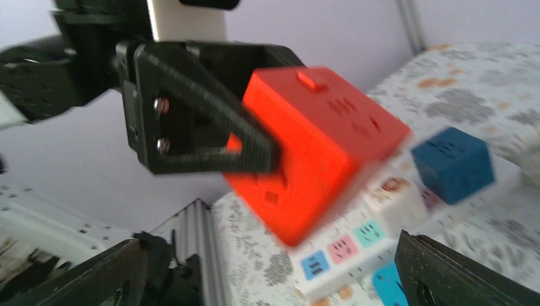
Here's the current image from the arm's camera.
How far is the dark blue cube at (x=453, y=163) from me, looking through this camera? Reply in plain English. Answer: The dark blue cube at (x=453, y=163) lies at roughly 0.294 metres from the camera.
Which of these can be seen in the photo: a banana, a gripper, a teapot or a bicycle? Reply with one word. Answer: Gripper
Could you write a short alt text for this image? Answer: A black robot gripper grasps a red-orange block over a floral cloth.
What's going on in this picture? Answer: A black robotic gripper is holding a red-orange block above a flower-patterned surface with a blue cube and a white strip with coloured squares on it.
